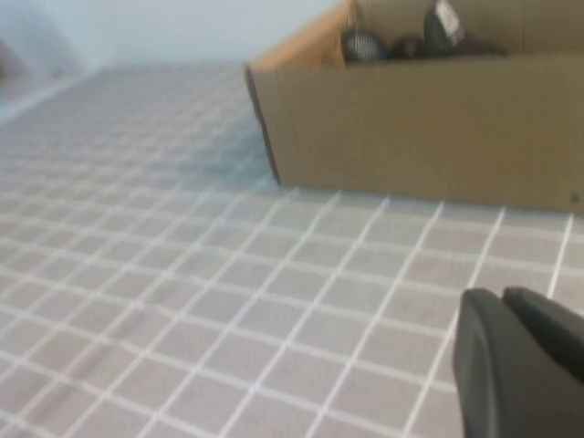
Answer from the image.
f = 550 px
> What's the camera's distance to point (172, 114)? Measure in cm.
80.5 cm
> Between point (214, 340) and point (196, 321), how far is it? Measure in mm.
28 mm
